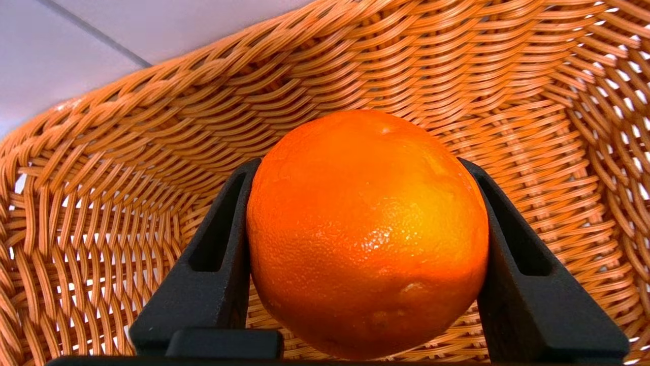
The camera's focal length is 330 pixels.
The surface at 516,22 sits 126 millimeters from the camera.
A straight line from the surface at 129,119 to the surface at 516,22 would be 158 millimeters long.
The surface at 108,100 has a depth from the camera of 129 millimeters.
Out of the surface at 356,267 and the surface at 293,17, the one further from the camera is the surface at 293,17.
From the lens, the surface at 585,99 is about 153 millimeters away.
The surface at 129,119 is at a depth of 134 millimeters.
